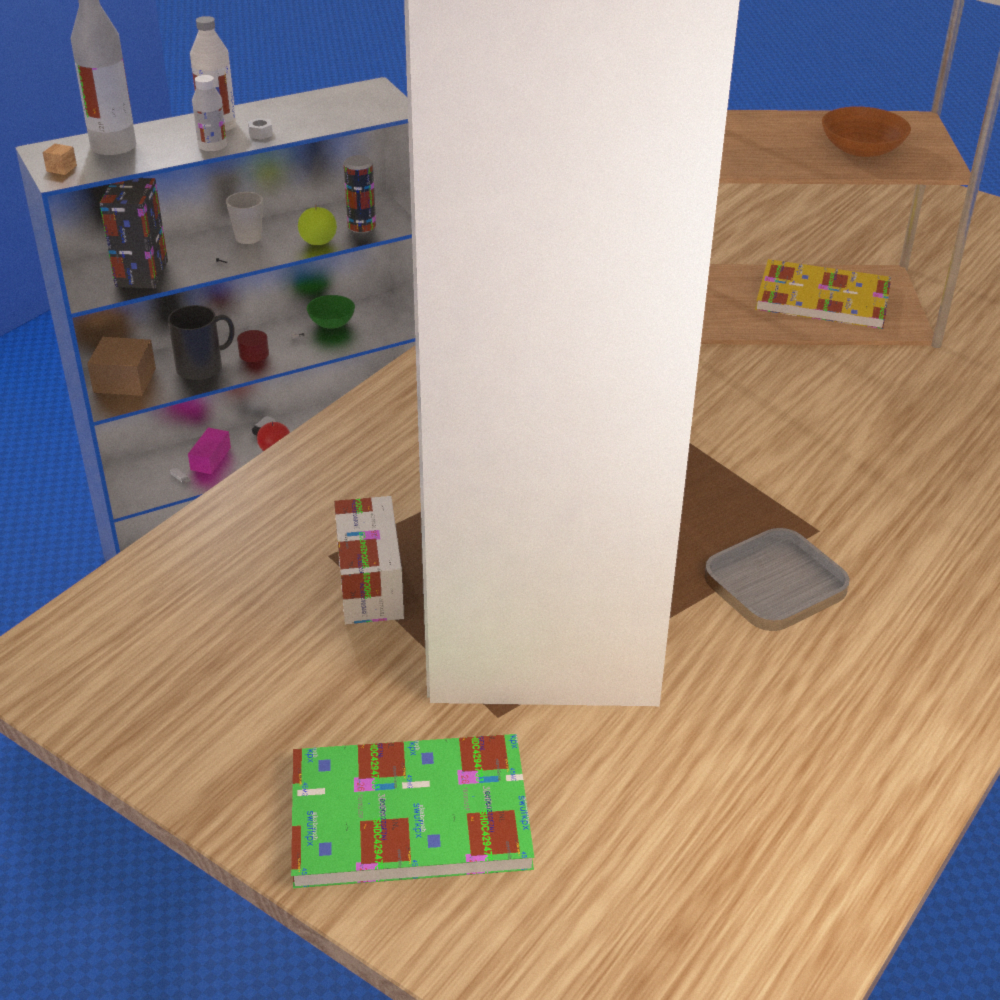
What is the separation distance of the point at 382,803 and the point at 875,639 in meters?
0.563

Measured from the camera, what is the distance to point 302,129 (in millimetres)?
2493

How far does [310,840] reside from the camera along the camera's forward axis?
130.9 centimetres

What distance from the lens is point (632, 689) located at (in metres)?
1.450

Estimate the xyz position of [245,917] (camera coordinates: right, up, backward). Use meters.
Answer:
(-0.408, -0.669, -2.323)

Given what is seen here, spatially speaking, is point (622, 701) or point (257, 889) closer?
point (257, 889)

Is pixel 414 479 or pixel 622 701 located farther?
pixel 414 479

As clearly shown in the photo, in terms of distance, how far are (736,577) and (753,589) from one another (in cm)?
2.5

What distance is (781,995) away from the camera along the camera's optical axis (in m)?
1.212

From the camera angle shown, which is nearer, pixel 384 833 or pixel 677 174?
pixel 677 174

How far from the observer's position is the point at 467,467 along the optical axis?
1.277 metres

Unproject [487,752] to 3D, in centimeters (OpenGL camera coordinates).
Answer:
(-1.2, -24.2, -139.1)

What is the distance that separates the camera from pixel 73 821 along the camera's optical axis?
246.9 centimetres

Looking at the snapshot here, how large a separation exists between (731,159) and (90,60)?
1.076 meters

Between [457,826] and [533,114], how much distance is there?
2.093 feet

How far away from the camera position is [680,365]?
47.51 inches

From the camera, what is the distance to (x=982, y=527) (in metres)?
1.690
